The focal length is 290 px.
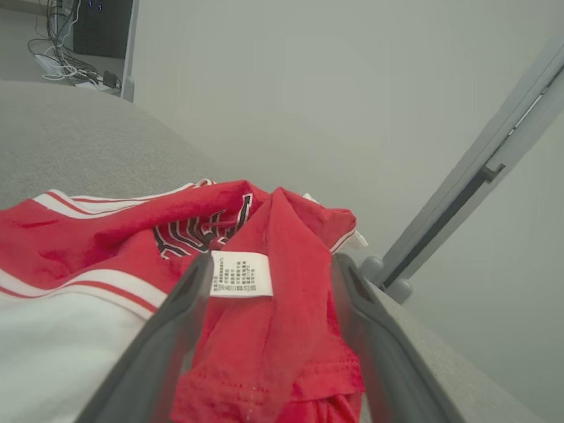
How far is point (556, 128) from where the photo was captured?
1.403 ft

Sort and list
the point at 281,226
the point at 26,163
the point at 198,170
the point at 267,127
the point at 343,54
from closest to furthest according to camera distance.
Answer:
1. the point at 281,226
2. the point at 26,163
3. the point at 198,170
4. the point at 343,54
5. the point at 267,127

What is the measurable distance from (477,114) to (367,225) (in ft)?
0.852

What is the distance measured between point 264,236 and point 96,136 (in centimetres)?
27.7

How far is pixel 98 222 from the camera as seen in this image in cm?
17.4

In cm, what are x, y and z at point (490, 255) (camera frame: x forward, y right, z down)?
(49.8, 35.1, 7.5)

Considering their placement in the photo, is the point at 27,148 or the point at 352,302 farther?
the point at 27,148

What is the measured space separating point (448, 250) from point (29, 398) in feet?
1.938

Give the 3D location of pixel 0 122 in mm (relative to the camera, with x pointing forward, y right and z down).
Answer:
(277, -287, -92)

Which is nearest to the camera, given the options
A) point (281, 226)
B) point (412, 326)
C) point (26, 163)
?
point (281, 226)

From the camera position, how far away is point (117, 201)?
0.224 metres

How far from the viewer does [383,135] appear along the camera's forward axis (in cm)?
56.2

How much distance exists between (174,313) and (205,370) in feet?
0.149

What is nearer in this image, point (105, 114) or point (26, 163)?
point (26, 163)

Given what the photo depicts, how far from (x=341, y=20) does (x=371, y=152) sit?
248 mm

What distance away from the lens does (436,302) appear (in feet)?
1.839

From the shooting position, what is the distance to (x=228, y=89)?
74.4 cm

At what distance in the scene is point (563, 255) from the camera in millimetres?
442

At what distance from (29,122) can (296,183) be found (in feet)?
1.616

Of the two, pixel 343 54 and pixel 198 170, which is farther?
pixel 343 54

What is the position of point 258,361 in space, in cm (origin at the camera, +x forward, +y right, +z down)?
(11.0, -0.9, 5.9)

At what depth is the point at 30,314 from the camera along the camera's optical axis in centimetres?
11.8

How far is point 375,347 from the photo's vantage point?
0.067m
